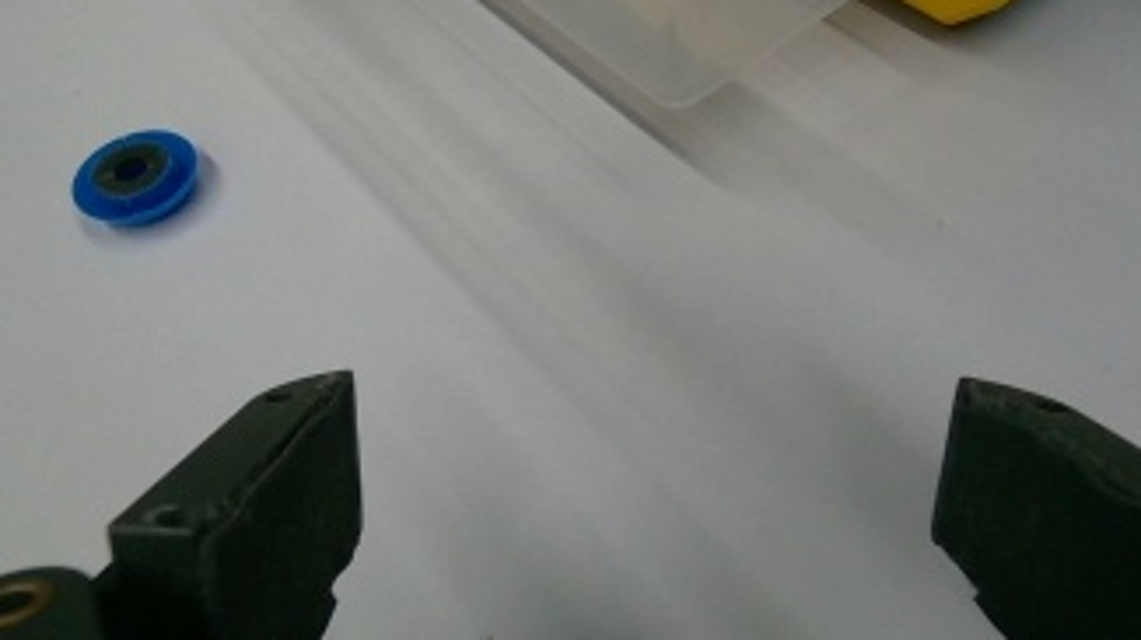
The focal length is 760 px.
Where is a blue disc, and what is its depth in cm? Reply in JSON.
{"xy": [138, 173], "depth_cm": 18.6}
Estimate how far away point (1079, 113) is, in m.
0.190
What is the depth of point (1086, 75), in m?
0.197
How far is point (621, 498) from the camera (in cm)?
14.3
